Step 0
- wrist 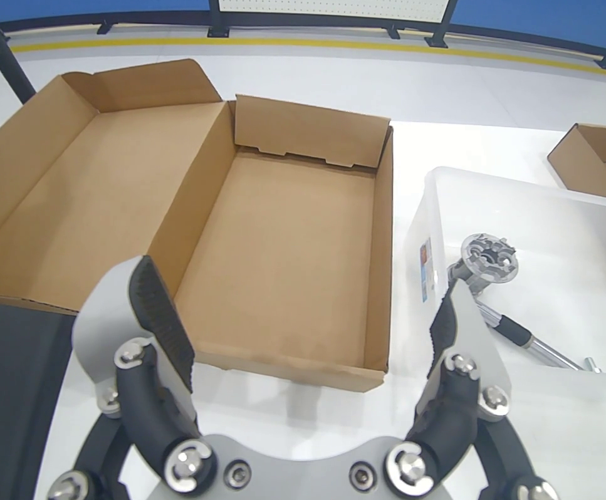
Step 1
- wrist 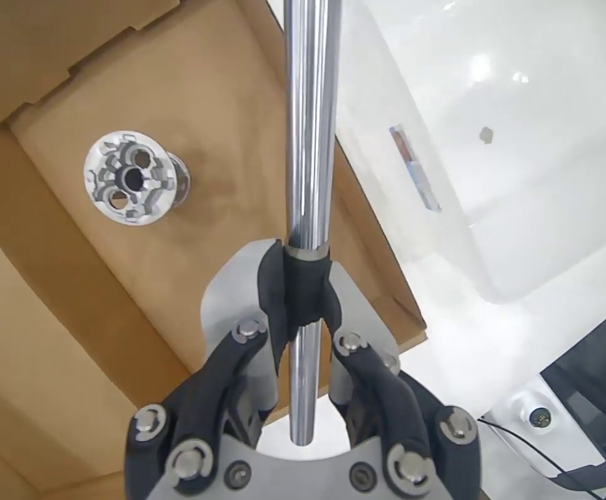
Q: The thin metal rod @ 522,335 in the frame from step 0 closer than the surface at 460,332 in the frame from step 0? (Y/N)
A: N
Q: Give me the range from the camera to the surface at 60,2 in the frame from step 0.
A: 1434 millimeters
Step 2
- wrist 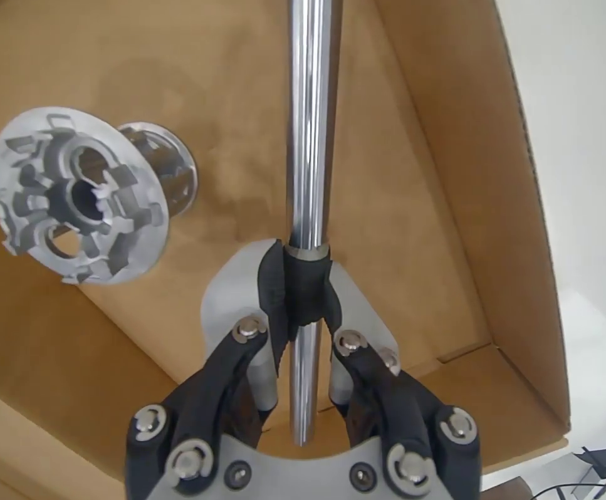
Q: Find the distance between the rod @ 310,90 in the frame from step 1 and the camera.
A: 96 millimeters
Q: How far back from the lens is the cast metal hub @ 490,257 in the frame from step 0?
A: 307 millimeters
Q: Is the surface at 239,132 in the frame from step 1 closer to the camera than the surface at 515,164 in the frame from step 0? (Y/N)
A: Y
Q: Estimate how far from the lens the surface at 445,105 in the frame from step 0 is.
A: 1532 millimeters
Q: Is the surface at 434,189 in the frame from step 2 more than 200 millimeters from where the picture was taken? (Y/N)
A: N
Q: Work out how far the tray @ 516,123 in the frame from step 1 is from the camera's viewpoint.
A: 253 millimeters
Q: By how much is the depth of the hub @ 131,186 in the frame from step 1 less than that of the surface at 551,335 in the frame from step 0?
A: 139 millimeters
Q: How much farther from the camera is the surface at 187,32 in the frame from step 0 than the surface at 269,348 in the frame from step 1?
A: 1599 millimeters
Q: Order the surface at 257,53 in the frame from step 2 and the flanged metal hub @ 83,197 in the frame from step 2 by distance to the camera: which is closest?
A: the flanged metal hub @ 83,197 in the frame from step 2
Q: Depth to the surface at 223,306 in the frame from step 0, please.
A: 304 millimeters
